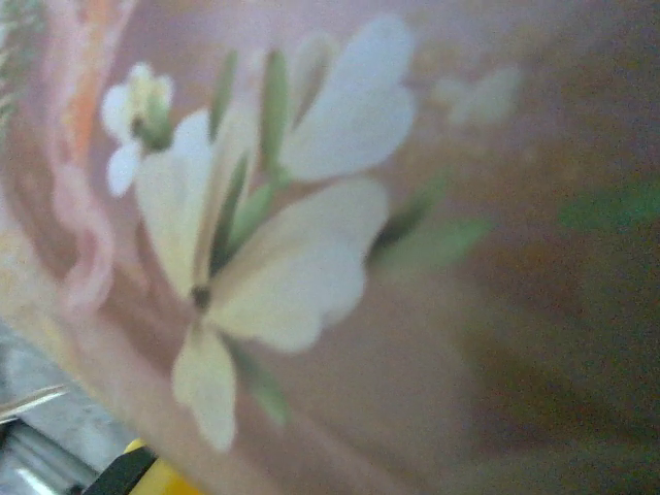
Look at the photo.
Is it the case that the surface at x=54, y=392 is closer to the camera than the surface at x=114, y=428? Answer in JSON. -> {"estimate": false}
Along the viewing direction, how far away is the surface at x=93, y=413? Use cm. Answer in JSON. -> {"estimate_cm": 35.9}
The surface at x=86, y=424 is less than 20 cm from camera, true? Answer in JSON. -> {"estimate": false}
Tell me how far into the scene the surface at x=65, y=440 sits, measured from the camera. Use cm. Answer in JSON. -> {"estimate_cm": 42.0}
